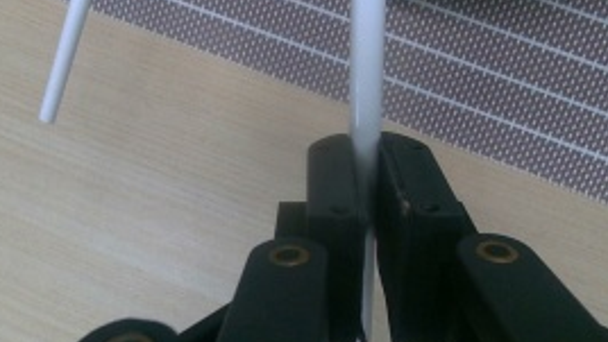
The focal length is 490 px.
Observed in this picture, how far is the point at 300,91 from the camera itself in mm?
163

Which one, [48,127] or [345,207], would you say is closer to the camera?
[345,207]

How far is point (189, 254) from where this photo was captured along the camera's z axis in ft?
0.588

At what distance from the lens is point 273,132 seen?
166 mm

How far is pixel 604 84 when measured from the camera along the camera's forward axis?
147 millimetres

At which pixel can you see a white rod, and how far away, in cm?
(366,35), 8.7 cm

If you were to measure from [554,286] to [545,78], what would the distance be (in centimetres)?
10.7

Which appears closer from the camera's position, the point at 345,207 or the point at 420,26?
the point at 345,207

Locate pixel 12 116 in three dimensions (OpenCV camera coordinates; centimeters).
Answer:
(-10.5, -2.0, 17.9)

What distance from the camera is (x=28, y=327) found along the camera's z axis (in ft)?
0.640

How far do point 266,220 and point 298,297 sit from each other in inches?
4.35

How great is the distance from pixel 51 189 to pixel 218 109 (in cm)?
7.0

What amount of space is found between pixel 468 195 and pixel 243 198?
0.247ft

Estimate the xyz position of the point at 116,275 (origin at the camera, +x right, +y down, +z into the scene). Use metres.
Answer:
(-0.068, 0.038, 0.185)

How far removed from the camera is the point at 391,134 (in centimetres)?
10.1

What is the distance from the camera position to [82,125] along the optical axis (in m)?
0.176

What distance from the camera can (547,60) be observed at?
0.149 meters

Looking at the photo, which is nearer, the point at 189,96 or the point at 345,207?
the point at 345,207
